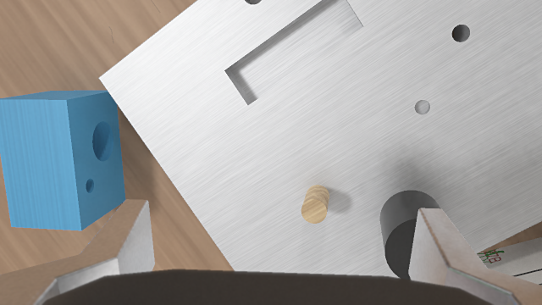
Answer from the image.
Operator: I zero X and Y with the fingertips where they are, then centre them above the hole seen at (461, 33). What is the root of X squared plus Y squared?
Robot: 81 millimetres
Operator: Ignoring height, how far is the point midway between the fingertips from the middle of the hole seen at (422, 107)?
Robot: 51 millimetres
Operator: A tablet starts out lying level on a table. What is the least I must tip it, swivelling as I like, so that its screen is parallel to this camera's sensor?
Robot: 16°
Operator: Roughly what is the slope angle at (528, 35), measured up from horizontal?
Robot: 0°
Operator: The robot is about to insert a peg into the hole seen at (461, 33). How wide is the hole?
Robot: 8 millimetres
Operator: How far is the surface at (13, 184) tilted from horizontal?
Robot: 0°
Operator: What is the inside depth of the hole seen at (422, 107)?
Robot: 5 millimetres
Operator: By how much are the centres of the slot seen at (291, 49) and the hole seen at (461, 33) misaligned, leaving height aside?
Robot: 80 millimetres
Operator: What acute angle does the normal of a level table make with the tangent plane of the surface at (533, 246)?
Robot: 0°
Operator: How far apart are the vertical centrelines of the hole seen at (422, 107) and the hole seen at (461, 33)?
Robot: 38 millimetres
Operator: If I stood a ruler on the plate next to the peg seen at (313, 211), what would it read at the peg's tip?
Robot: 24 millimetres
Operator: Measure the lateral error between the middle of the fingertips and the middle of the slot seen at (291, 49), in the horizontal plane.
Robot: 45 millimetres
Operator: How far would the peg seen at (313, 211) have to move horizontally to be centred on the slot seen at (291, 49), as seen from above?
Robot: 77 millimetres
